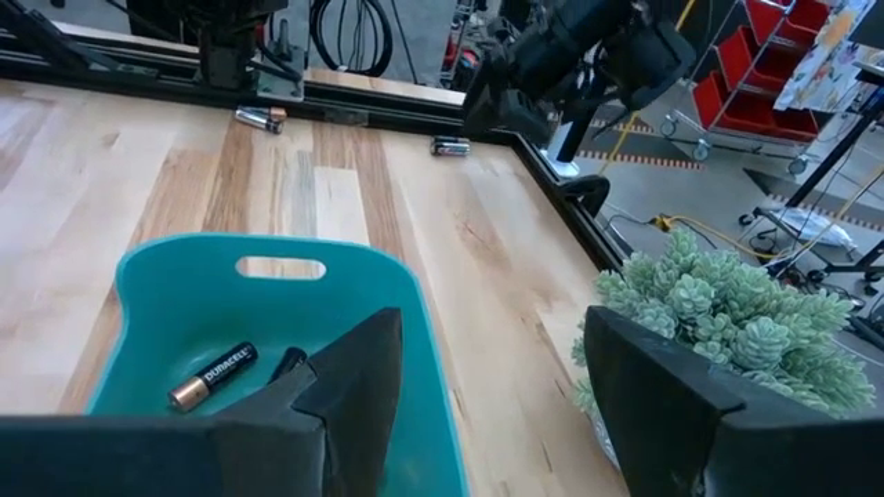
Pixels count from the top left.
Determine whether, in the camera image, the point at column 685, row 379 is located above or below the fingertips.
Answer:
In the camera image, the point at column 685, row 379 is below the fingertips.
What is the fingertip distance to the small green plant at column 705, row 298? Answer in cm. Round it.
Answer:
The fingertips are 16 cm from the small green plant at column 705, row 298.
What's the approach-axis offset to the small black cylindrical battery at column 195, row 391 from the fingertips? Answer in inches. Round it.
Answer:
Looks like 4 in.
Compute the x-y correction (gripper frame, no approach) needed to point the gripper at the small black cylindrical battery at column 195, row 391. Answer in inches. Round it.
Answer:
To center the small black cylindrical battery at column 195, row 391 on the tool axis, the gripper moves 6 in left and 4 in down.
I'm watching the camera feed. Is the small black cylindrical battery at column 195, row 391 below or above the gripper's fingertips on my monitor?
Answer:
The small black cylindrical battery at column 195, row 391 appears below the gripper's fingertips in the picture.
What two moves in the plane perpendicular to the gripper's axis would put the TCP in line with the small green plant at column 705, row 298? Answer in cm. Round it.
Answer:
To line the gripper up with the small green plant at column 705, row 298 in its own frame, it should move 11 cm right and 4 cm down.
